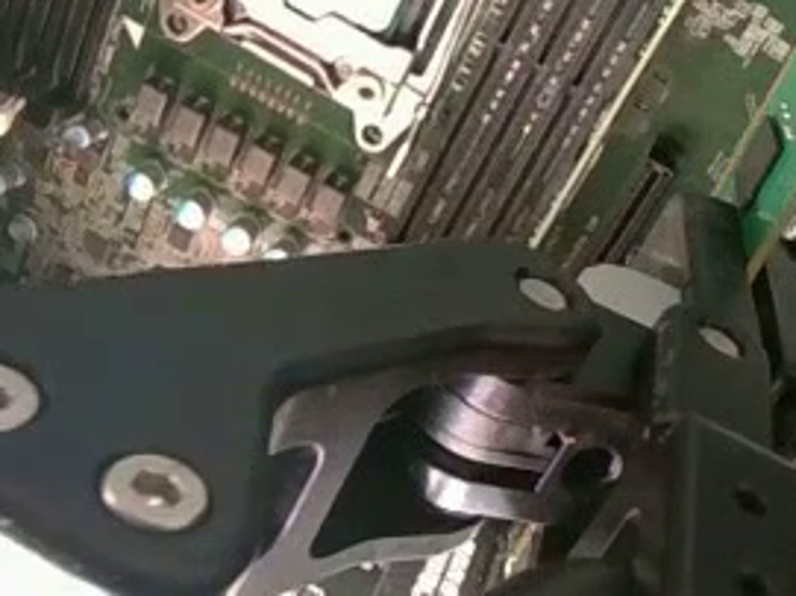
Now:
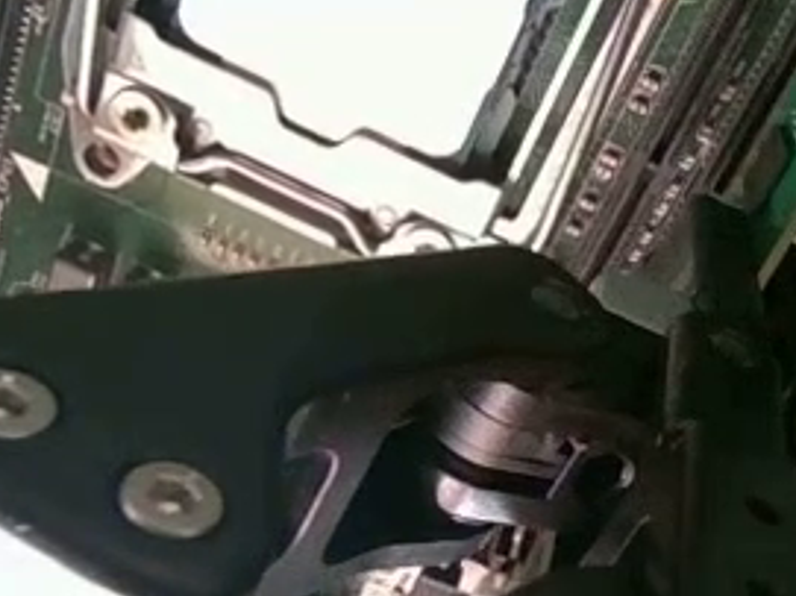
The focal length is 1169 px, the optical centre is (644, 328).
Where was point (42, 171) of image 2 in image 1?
[140, 29]
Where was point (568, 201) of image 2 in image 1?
[453, 66]
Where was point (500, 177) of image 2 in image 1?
[412, 46]
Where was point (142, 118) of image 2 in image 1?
out of view
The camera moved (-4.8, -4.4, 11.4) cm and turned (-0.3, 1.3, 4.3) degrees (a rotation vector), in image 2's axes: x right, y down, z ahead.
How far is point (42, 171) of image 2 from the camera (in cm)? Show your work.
Match in image 1: (140, 29)
Lens distortion: small
With the camera's turn undone = (140, 29) rotated by (0.3, -1.3, -4.3) degrees = (86, 59)
Parallax in y = 59 - 171 = -112 px
Pixels from centre = 59 - 328 = -269 px
Depth = (focal length × move down - pixels from centre × move ahead) / parallax = (1169 × (-4.4) - (-269) × 11.4) / (-112) = (-5143.6 - (-3066.6)) / (-112) = -2077 / (-112) = 18.5 cm
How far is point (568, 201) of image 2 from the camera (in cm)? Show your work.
Match in image 1: (453, 66)
Lens distortion: small
With the camera's turn undone = (453, 66) rotated by (0.3, -1.3, -4.3) degrees = (406, 75)
Parallax in x = 406 - 568 = -162 px
Pixels from centre = 406 - 644 = -238 px
Depth = (focal length × move right - pixels from centre × move ahead) / parallax = (1169 × (-4.8) - (-238) × 11.4) / (-162) = (-5611.2 - (-2713.2)) / (-162) = -2898 / (-162) = 17.9 cm
